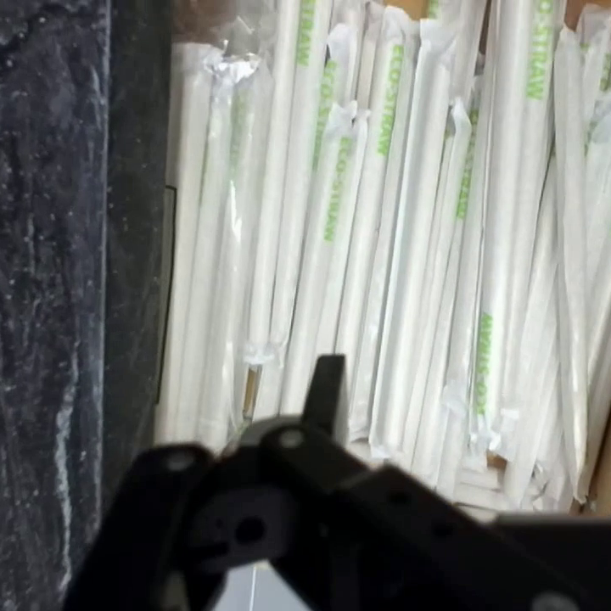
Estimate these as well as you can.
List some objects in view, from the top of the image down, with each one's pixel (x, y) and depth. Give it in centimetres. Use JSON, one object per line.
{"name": "white paper-wrapped straw", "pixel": [389, 60], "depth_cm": 31.9}
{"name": "white paper-wrapped straw", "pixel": [193, 89], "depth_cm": 30.5}
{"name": "white paper-wrapped straw", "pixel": [216, 178], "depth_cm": 32.5}
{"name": "white paper-wrapped straw", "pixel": [330, 187], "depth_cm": 32.8}
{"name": "white paper-wrapped straw", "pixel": [417, 204], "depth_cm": 33.2}
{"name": "white paper-wrapped straw", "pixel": [288, 214], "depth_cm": 33.6}
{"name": "white paper-wrapped straw", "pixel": [528, 215], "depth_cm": 31.9}
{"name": "white paper-wrapped straw", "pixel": [343, 228], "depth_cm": 33.9}
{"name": "white paper-wrapped straw", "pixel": [574, 327], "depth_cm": 31.9}
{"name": "white paper-wrapped straw", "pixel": [259, 352], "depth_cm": 36.3}
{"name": "white paper-wrapped straw", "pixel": [223, 384], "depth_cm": 36.7}
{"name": "white paper-wrapped straw", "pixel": [361, 395], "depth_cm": 36.6}
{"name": "white paper-wrapped straw", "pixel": [456, 396], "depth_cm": 34.8}
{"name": "white paper-wrapped straw", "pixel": [490, 398], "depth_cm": 33.2}
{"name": "white paper-wrapped straw", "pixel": [426, 426], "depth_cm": 36.1}

